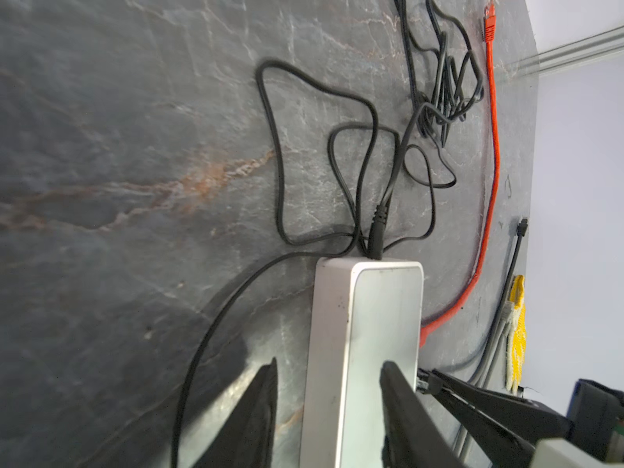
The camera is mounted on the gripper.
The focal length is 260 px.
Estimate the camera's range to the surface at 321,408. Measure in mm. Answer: Approximately 116 mm
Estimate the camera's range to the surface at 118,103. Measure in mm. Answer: Approximately 73 mm
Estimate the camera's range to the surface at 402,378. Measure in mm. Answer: Approximately 82 mm
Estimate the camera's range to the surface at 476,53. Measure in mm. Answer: Approximately 261 mm
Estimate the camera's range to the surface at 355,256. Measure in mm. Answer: Approximately 145 mm
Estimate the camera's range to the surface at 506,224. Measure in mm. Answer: Approximately 390 mm
